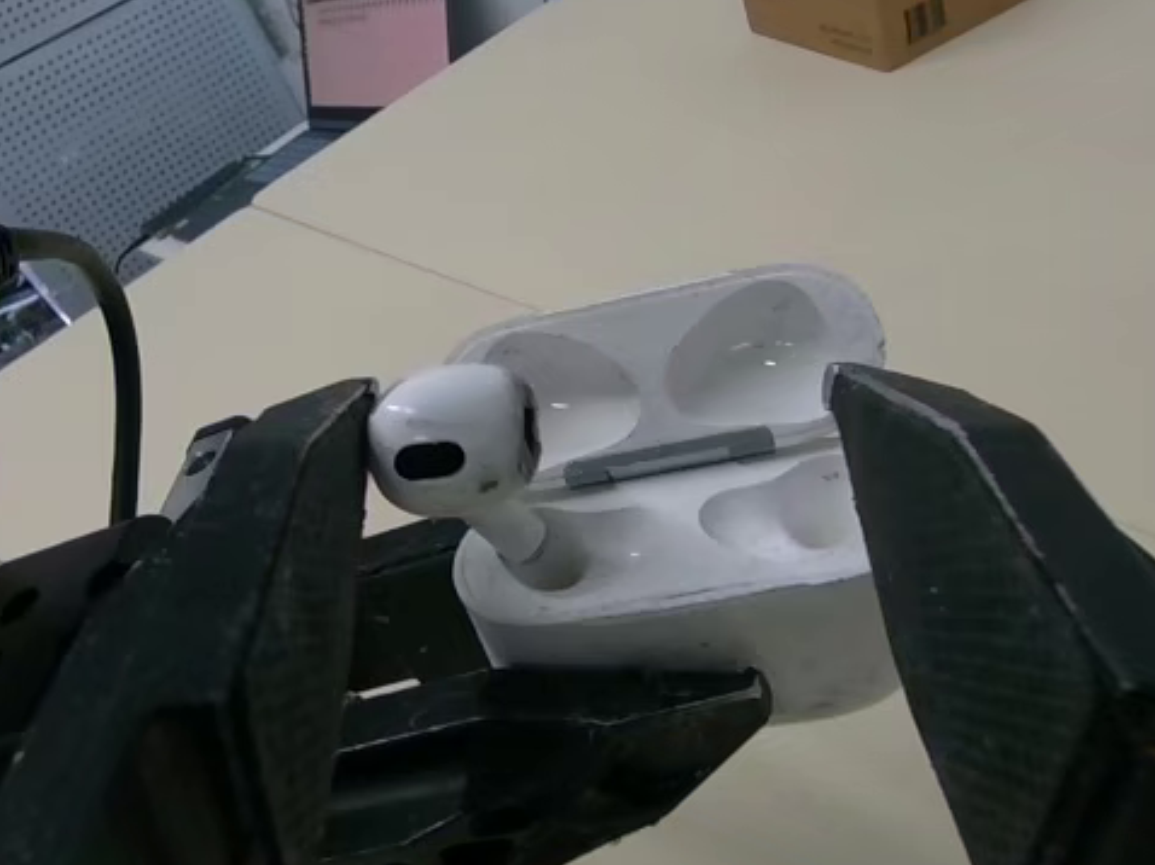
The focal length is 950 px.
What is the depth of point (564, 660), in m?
0.104
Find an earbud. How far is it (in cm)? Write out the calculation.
Location: (453, 448)
Edge pixels: (372, 471), (536, 462)
Size in the image = √((536 - 372)² + (471 - 462)²) = 164 px
Actual size ≈ 1.7 cm
Depth = focal length · actual size / size in the image = 950 · 1.7 / 164 = 9.8 cm
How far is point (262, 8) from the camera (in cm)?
138.1
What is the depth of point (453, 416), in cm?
9.6
